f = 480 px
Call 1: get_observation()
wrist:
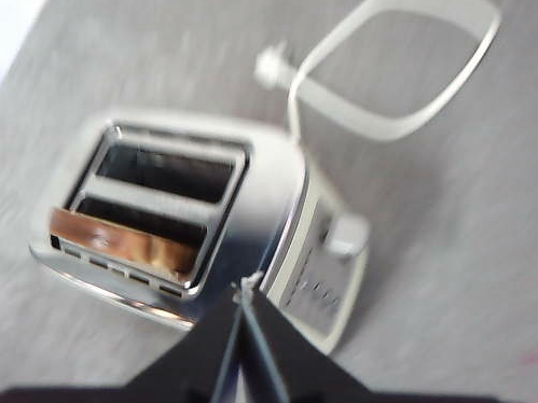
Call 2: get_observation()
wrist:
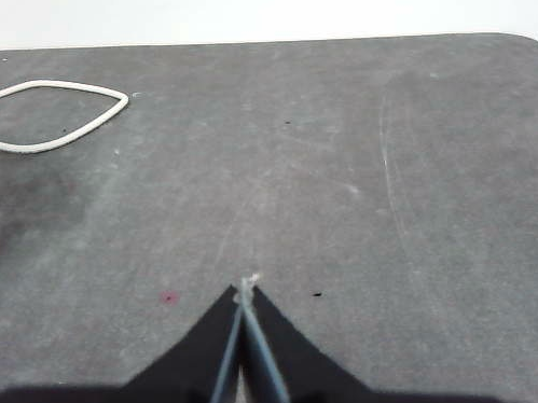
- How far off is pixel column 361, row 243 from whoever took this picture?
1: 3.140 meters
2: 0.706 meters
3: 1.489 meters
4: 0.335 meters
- 4
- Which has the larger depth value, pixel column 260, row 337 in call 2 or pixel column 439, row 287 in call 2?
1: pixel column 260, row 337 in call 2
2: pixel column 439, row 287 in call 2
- 2
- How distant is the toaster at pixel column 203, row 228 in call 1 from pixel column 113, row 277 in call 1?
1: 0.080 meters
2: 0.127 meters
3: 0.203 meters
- 1
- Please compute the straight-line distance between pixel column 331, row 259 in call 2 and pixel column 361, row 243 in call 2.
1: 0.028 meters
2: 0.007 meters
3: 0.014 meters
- 1
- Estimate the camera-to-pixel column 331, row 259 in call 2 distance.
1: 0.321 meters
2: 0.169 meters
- 1
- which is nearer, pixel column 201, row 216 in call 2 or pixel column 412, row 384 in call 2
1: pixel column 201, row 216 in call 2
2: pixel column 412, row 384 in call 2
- 2
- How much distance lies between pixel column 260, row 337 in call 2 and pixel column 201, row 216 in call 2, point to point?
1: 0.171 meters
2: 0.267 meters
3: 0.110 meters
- 2
